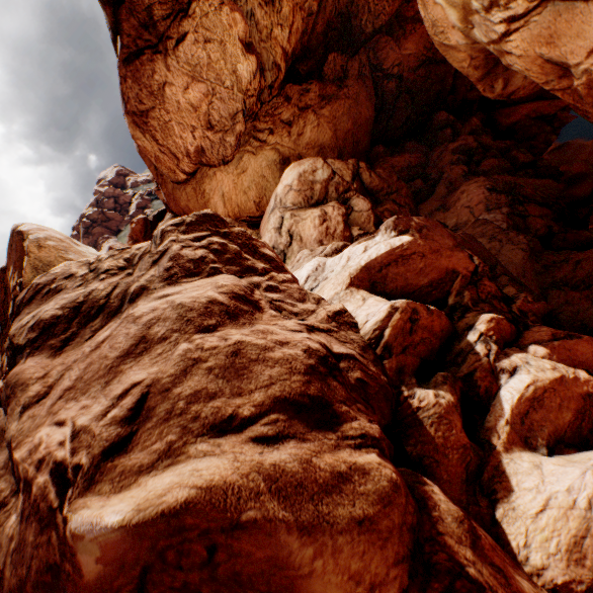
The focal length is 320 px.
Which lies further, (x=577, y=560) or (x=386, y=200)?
(x=386, y=200)

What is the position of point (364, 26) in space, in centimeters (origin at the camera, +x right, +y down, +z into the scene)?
(577, -2286, 2686)

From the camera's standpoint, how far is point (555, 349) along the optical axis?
10980mm

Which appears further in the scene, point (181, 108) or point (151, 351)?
point (181, 108)

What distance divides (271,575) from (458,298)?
1125 centimetres

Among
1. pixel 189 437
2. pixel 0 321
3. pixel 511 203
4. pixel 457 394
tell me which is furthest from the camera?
pixel 0 321

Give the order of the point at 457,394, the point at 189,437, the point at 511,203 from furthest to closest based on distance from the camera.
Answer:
the point at 511,203 > the point at 457,394 > the point at 189,437

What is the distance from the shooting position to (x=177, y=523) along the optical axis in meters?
5.69

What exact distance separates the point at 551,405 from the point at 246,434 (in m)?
9.14

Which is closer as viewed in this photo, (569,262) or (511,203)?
(569,262)

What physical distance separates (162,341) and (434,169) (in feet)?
106

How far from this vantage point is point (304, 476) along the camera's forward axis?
6.54m

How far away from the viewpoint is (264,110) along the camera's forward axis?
30475 mm

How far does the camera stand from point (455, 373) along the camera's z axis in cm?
1170

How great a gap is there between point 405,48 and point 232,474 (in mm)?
36773

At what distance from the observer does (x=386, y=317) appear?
11029 millimetres

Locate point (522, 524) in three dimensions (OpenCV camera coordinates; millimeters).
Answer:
(5770, 5816, 8543)

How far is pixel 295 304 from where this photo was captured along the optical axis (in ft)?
41.7

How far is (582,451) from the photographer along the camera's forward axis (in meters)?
9.48

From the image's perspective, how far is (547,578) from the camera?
7973 mm

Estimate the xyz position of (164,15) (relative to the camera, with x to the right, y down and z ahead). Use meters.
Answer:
(-9.33, -19.83, 22.12)

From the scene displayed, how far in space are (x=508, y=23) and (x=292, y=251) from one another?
16.2 meters

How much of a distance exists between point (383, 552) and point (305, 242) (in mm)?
19813
